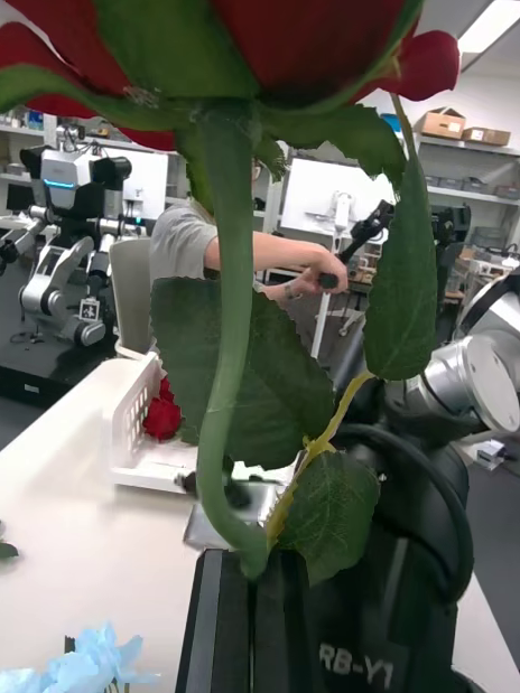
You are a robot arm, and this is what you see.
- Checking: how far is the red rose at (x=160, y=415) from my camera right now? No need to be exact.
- 76 centimetres
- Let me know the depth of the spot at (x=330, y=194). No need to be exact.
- 279 centimetres
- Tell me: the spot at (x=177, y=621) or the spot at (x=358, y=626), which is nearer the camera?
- The spot at (x=358, y=626)
